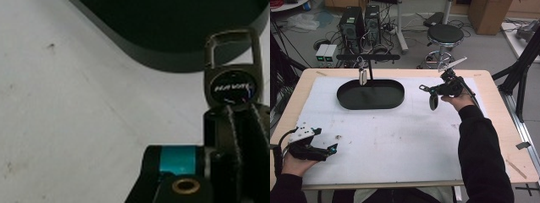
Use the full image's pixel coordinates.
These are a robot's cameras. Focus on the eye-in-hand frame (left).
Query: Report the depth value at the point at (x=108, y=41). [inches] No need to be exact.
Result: around 12in
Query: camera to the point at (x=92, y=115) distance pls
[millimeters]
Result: around 281mm
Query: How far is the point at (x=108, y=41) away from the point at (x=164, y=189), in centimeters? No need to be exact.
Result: around 25cm
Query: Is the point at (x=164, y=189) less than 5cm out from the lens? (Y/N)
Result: N
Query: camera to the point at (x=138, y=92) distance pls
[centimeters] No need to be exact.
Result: around 28cm
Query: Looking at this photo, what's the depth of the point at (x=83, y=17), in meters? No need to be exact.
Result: around 0.34m
